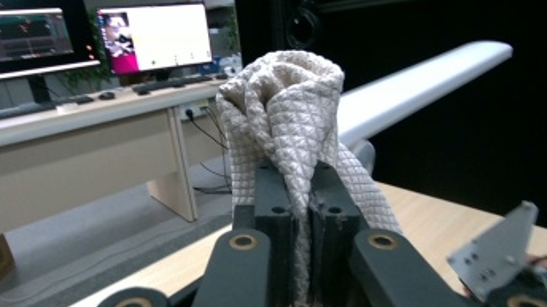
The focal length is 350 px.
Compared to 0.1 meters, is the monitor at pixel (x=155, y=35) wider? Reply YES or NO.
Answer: YES
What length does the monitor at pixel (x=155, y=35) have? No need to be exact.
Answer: 0.59 meters
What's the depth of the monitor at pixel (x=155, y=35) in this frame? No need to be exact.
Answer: 1.94 meters
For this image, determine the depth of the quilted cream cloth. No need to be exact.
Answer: 0.10 meters
